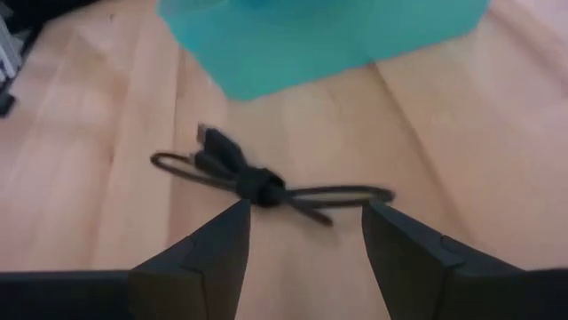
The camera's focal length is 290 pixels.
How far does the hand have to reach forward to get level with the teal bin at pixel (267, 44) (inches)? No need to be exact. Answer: about 3 in
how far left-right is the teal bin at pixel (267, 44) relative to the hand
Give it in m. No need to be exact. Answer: left by 0.02 m
